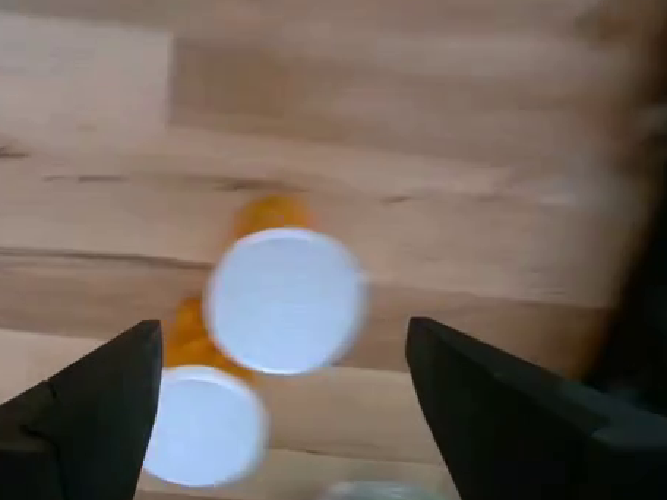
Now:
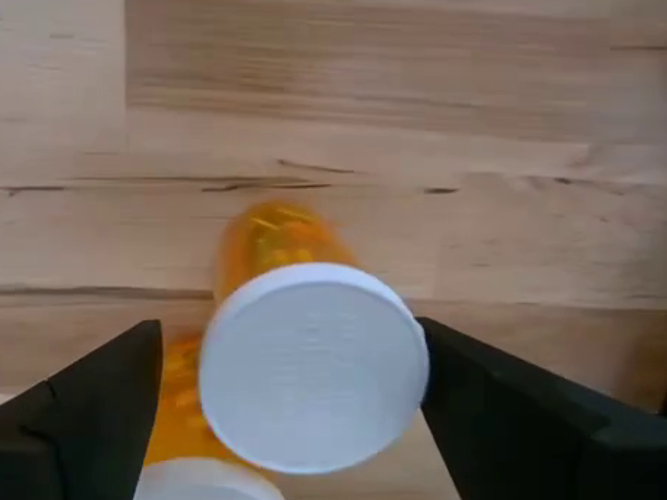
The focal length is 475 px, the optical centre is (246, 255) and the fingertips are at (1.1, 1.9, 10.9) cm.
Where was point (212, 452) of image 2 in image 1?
[210, 362]
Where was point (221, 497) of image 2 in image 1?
[212, 392]
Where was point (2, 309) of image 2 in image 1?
[66, 268]
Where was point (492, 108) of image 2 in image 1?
[436, 139]
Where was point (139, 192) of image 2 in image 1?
[173, 186]
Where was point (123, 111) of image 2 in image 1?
[164, 127]
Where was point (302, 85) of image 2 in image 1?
[300, 116]
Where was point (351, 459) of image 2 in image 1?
[305, 366]
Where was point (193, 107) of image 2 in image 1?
[217, 128]
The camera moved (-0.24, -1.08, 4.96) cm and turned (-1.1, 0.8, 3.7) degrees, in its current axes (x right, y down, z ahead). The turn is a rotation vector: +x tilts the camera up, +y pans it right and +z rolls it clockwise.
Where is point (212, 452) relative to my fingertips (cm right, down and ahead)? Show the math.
Same point in image 1: (210, 362)
Lens distortion: small
Corrected for the turn = (210, 362) rotated by (1.1, -0.8, -3.7) degrees = (210, 355)
Shift in y = 355 - 452 = -97 px
Pixels from centre = 355 - 255 = 100 px
Depth = (focal length * move down - pixels from centre * move ahead) / shift = (475 * (-1.08) - 100 * 4.96) / (-97) = (-513 - 496) / (-97) = -1009 / (-97) = 10.4 cm
Right of the camera = (x - centre x) * depth / focal length = (212 - 246) * 10.4 / 475 = -0.7 cm
Down from the camera = (y - centre y) * depth / focal length = (452 - 255) * 10.4 / 475 = 4.3 cm
From the fingertips = (right, down, depth) - fingertips = (-0.7, 4.3, 10.4) - (1.1, 1.9, 10.9) = (-1.8, 2.4, -0.5) cm
Between the fingers? no
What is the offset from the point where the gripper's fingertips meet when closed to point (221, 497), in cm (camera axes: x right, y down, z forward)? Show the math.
Same point in image 1: (212, 392)
Lens distortion: small
Corrected for the turn = (212, 392) rotated by (1.1, -0.8, -3.7) degrees = (214, 384)
Shift in y = 384 - 497 = -113 px
Pixels from centre = 384 - 255 = 129 px
Depth = (focal length * move down - pixels from centre * move ahead) / shift = (475 * (-1.08) - 129 * 4.96) / (-113) = (-513 - 639.84) / (-113) = -1152.84 / (-113) = 10.2 cm
Right of the camera = (x - centre x) * depth / focal length = (221 - 246) * 10.2 / 475 = -0.5 cm
Down from the camera = (y - centre y) * depth / focal length = (497 - 255) * 10.2 / 475 = 5.2 cm
From the fingertips = (right, down, depth) - fingertips = (-0.5, 5.2, 10.2) - (1.1, 1.9, 10.9) = (-1.6, 3.3, -0.7) cm
Between the fingers? no
